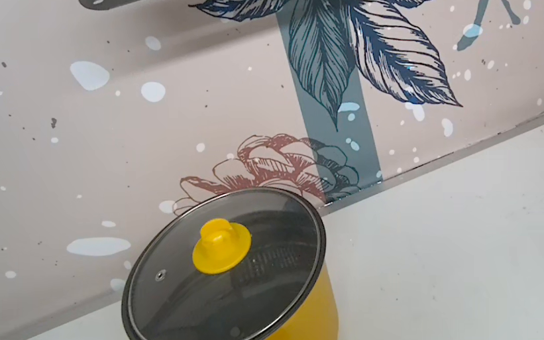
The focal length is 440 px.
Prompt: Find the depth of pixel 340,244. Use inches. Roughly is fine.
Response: Estimated at 21 in.

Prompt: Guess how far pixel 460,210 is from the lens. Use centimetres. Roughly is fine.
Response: Pixel 460,210 sits about 52 cm away.

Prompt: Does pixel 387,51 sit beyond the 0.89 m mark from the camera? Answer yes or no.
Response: No.

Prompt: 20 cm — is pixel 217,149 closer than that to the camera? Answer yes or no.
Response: No.

